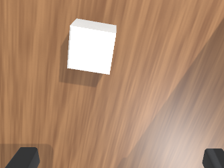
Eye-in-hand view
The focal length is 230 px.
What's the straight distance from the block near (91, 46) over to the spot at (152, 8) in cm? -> 5 cm
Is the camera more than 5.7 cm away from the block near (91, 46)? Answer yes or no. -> Yes
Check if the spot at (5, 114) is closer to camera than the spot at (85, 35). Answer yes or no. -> No
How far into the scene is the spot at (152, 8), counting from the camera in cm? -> 15 cm
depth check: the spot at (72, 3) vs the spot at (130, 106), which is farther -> The spot at (130, 106)
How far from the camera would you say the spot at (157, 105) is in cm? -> 18 cm
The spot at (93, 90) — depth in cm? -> 17 cm
